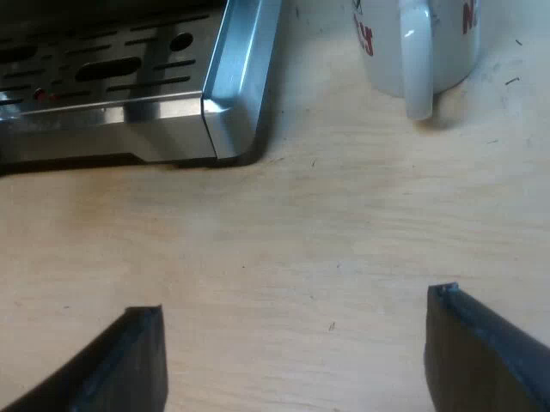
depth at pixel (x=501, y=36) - 37.6 cm.
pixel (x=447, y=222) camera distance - 31.0 cm.
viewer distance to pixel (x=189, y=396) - 29.6 cm.
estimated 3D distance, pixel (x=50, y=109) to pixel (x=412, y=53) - 25.6 cm.
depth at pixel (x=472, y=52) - 35.1 cm.
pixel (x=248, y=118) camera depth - 35.4 cm.
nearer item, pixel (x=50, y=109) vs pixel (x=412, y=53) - Pixel (x=412, y=53).
